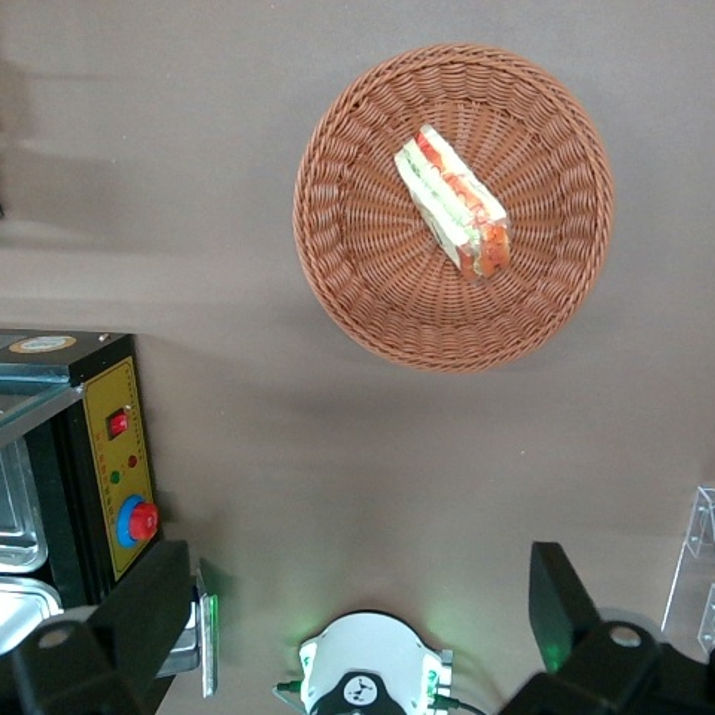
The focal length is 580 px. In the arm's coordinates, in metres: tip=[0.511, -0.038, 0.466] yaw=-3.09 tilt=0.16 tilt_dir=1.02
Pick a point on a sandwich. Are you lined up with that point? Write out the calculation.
Sandwich: at (452, 203)
Going straight down, the gripper lands at: (432, 289)
Gap right in the image ≈ 0.020 m
Gap up in the image ≈ 0.087 m
Image right, in the arm's axes = (cos(yaw), sin(yaw)) = (cos(-3.09), sin(-3.09)) = (-0.999, -0.052)
Image up, in the arm's axes = (-sin(yaw), cos(yaw)) = (0.052, -0.999)
Move = gap right · image right + gap up · image up = 0.020 · (-0.999, -0.052) + 0.087 · (0.052, -0.999) = (-0.015, -0.088) m
Target = tip + move = (0.511, -0.038) + (-0.015, -0.088) = (0.496, -0.126) m
Length of the move = √((-0.015)² + (-0.088)²) = 0.089 m
Lined up (within 0.02 m)? 0.089 ≥ 0.02, so no
